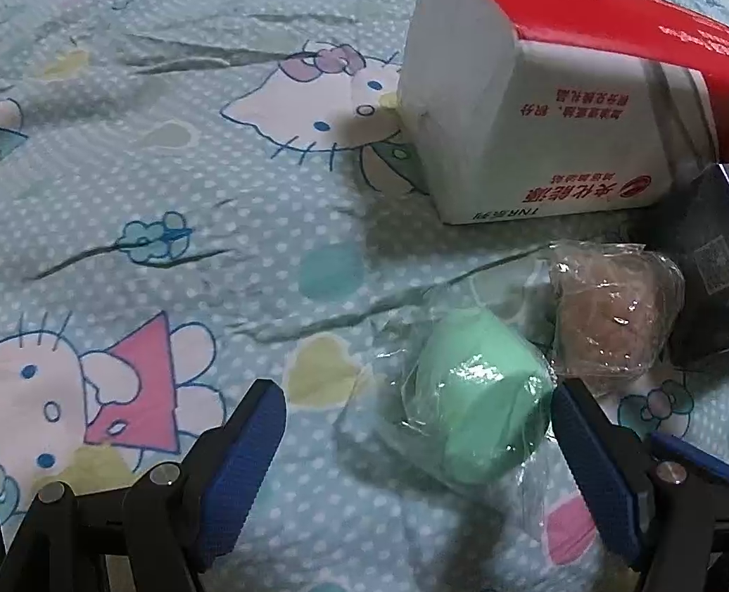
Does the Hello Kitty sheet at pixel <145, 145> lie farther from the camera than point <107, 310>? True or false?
true
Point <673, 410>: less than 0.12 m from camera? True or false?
false
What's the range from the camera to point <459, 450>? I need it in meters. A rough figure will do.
approx. 0.11 m
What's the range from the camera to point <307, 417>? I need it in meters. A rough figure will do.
approx. 0.13 m
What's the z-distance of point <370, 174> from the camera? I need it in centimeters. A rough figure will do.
approx. 17 cm
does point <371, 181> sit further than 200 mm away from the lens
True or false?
false
